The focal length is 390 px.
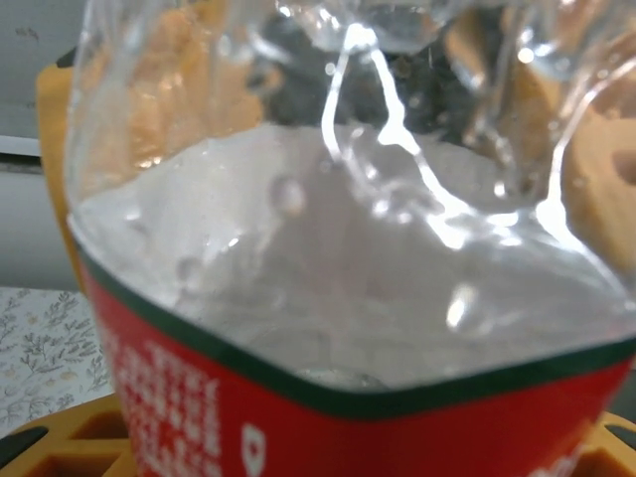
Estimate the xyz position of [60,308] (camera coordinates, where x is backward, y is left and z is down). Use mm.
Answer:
(-595, 389, 107)

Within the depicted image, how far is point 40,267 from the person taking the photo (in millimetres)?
752

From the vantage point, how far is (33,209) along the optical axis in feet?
2.275

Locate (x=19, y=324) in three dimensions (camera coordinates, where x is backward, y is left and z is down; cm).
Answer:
(-55.8, 42.4, 12.4)

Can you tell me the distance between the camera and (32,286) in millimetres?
640

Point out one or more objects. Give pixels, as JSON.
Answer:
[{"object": "red label", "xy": [348, 417]}]

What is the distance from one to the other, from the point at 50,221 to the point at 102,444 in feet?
2.591

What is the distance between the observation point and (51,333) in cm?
55.1

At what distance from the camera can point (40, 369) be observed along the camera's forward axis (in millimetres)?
500

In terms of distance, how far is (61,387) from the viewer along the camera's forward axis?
19.04 inches

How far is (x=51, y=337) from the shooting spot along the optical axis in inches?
21.51

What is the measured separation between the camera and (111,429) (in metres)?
0.069
